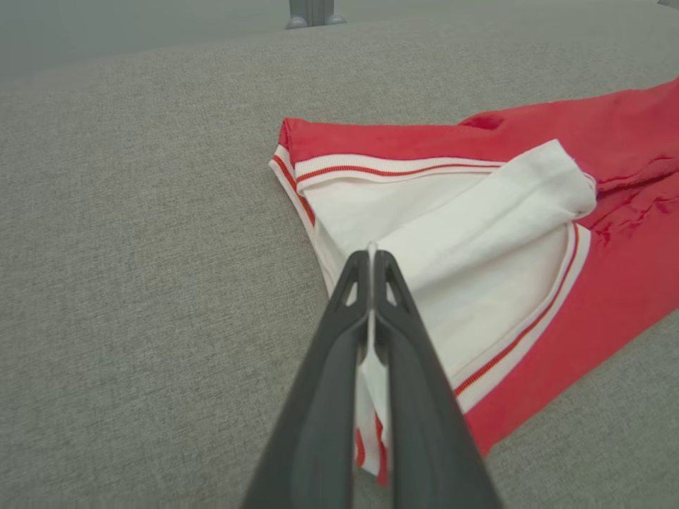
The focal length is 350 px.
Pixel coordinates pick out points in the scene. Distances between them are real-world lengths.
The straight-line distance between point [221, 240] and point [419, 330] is 146mm.
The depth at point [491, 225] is 154mm.
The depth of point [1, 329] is 168mm.
